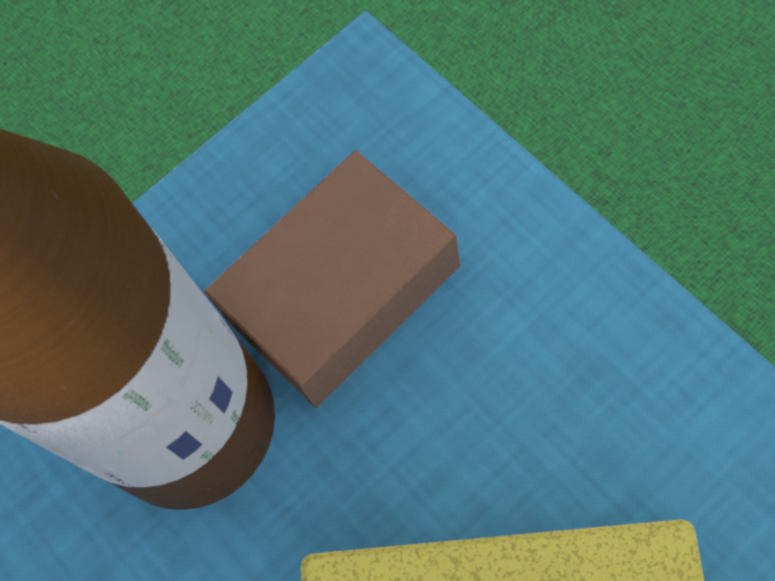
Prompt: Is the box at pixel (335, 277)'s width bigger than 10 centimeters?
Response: No

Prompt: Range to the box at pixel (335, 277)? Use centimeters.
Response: 34.4 centimeters

